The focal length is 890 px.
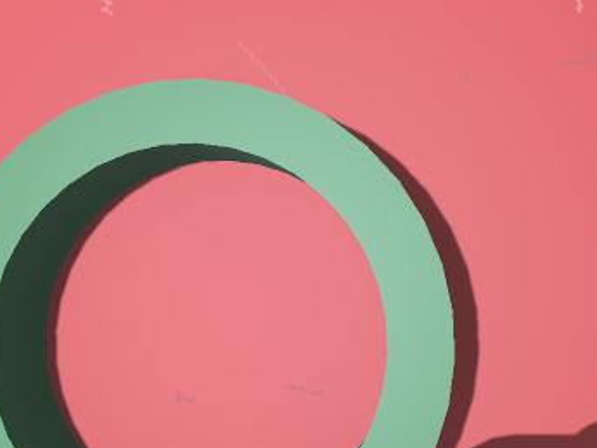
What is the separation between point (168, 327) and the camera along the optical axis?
0.195 metres

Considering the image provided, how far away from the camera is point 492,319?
0.183 m

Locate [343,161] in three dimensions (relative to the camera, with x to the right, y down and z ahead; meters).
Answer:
(0.008, -0.012, 0.166)

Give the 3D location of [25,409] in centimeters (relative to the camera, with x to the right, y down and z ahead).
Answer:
(-5.4, 3.7, 18.4)

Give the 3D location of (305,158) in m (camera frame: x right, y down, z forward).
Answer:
(0.001, -0.012, 0.168)

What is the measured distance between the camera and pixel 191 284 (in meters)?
0.195

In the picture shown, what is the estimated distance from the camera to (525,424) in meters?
0.180

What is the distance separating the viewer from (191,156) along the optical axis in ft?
0.616

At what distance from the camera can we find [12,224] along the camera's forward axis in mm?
176

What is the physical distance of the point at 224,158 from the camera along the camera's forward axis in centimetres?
19.1

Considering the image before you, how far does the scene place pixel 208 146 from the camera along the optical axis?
174mm

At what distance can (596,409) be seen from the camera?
0.585 feet
